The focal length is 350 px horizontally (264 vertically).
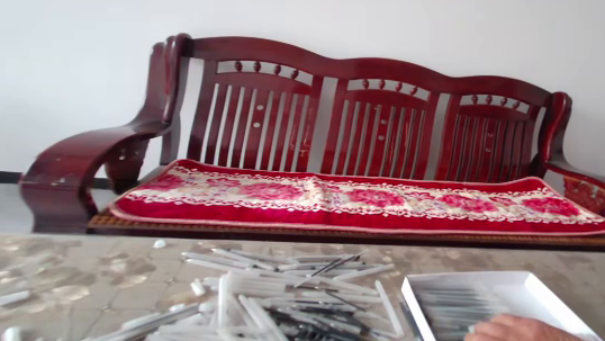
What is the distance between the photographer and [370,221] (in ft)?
3.38

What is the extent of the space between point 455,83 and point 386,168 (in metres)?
0.56

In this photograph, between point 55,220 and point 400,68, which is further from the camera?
point 400,68

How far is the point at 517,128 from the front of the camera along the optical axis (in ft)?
4.69

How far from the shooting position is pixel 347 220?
1038 mm

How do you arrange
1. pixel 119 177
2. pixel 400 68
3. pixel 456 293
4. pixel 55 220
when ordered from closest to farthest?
pixel 456 293 < pixel 55 220 < pixel 119 177 < pixel 400 68

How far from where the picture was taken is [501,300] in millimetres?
560

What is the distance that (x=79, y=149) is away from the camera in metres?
1.01

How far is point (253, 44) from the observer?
132.4 cm

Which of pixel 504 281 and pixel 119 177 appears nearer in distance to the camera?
pixel 504 281

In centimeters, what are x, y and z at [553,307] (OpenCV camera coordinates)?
(39.9, 29.4, 53.3)

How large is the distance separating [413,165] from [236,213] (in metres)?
0.79

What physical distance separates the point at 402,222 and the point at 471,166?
2.182ft

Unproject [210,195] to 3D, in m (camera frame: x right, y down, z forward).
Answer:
(-0.255, 0.089, 1.153)

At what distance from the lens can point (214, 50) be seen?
4.414ft

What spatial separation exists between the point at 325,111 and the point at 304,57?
0.941 feet

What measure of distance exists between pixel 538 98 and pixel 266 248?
1.46 meters

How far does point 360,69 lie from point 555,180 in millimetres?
1093

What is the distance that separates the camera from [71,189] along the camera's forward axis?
3.150 ft

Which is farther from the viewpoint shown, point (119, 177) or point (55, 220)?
point (119, 177)

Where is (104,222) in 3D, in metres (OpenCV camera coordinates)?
(-0.462, 0.158, 1.028)

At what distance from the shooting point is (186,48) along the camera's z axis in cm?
132.1

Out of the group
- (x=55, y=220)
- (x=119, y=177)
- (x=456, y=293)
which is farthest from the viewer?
(x=119, y=177)
